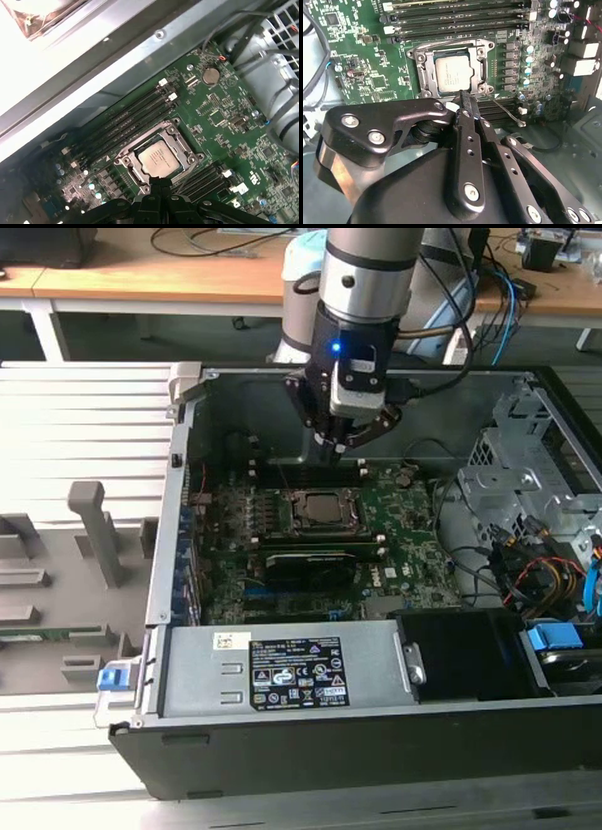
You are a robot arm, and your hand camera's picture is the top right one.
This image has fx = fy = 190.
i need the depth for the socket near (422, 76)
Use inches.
About 8.8 inches

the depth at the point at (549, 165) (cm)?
About 21.2 centimetres

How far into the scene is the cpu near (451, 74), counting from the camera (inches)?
About 8.9 inches

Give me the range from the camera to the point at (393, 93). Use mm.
About 241 millimetres

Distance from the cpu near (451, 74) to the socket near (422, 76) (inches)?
About 1.4 inches

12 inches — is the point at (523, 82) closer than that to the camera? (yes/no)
Yes

